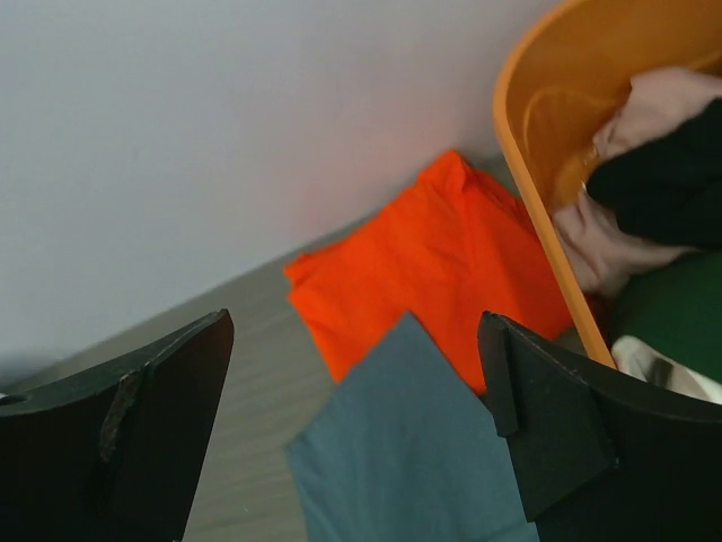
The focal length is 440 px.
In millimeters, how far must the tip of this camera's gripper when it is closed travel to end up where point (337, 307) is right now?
303

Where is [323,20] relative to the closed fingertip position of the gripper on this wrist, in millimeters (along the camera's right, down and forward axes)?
(-23, -179, 135)

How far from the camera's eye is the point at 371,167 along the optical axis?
0.423 metres

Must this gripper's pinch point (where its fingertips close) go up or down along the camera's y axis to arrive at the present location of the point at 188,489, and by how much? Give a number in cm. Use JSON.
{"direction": "down", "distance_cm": 3.9}

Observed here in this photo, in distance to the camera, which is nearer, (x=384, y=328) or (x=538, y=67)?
(x=538, y=67)

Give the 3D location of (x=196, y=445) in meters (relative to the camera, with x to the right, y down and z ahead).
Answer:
(-0.045, 0.048, 0.119)

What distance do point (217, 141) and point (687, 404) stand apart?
14.06 inches

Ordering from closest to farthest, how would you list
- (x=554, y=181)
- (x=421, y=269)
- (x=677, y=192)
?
(x=677, y=192) < (x=554, y=181) < (x=421, y=269)

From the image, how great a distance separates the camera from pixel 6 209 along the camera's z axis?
0.379 meters

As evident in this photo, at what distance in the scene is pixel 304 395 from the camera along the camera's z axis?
455 millimetres

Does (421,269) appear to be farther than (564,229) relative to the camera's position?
Yes

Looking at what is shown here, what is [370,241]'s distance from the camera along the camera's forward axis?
0.449 m

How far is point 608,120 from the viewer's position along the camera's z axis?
1.123 feet

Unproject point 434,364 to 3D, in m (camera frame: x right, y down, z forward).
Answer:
(0.063, 0.081, 0.383)

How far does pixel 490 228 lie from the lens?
1.285 ft

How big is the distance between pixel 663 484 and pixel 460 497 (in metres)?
0.335

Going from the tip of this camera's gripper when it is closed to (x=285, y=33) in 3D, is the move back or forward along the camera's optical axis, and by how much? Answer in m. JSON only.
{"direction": "forward", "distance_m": 0.138}

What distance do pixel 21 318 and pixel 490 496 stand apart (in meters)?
0.579

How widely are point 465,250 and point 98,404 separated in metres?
0.356

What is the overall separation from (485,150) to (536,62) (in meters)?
0.151

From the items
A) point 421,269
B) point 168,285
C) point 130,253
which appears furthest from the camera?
point 168,285

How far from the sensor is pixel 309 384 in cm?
45.6

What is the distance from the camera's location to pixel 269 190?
42.3 centimetres

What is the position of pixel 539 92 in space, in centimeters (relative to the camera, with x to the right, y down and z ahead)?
(12.1, -12.1, 29.9)

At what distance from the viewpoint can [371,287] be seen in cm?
43.7

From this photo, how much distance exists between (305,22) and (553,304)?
27.5 cm

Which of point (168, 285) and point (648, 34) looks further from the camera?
point (168, 285)
